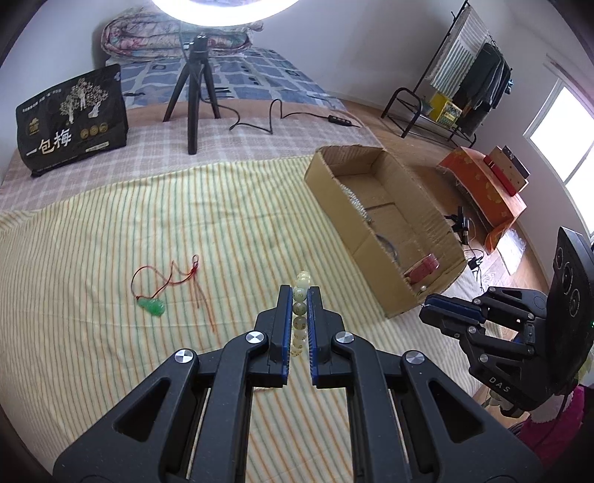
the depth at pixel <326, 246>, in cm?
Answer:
It's roughly 29.7cm from the lens.
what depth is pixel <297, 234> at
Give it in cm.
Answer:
Somewhere near 29.4cm.
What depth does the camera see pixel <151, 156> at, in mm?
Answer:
The camera is 300mm from pixel <151, 156>.
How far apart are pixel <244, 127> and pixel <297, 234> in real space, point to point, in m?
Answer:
I'd say 0.263m.
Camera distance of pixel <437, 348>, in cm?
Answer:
Somewhere near 25.5cm.
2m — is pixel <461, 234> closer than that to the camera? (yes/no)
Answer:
Yes.
